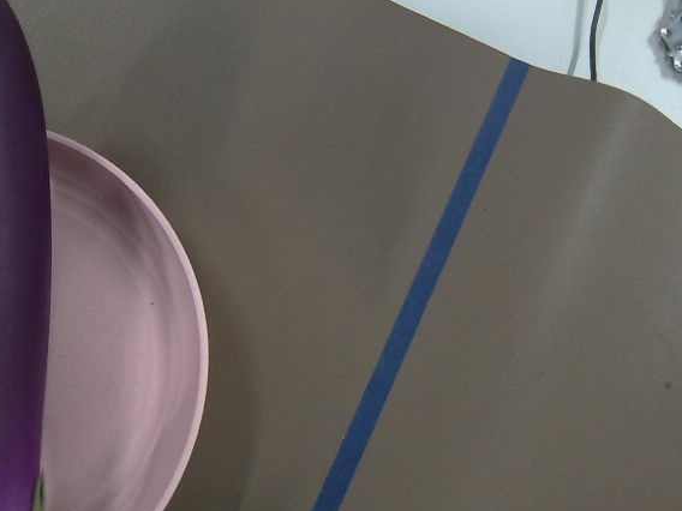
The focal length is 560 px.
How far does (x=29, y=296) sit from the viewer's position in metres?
0.192

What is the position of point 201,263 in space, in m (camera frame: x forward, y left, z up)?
(0.249, 0.063, -0.003)

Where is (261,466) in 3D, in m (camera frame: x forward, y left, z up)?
(0.239, 0.034, -0.090)

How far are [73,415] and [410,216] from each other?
16.9 cm

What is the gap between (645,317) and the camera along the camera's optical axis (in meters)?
0.256

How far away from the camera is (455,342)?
9.83 inches

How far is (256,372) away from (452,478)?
9.6 cm

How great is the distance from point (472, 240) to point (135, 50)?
182mm

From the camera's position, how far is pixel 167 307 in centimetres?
23.5

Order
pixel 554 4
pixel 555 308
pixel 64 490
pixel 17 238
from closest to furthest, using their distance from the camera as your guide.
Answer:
pixel 17 238, pixel 64 490, pixel 555 308, pixel 554 4

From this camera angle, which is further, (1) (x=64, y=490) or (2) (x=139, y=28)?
(2) (x=139, y=28)

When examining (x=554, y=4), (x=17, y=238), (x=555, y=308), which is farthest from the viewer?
(x=554, y=4)

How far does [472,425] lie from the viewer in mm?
245

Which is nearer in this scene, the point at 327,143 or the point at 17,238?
the point at 17,238

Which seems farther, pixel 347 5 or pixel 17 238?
pixel 347 5

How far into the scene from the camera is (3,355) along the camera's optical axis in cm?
18.7

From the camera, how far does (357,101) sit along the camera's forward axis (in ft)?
0.865

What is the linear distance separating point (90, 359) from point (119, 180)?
7.7cm

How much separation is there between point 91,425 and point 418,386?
0.457ft

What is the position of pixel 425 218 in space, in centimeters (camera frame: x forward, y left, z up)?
(25.7, -3.9, 1.7)

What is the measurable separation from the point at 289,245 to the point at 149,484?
11.3 centimetres

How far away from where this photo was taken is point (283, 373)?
24.4 cm

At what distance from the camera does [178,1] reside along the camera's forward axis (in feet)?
0.874
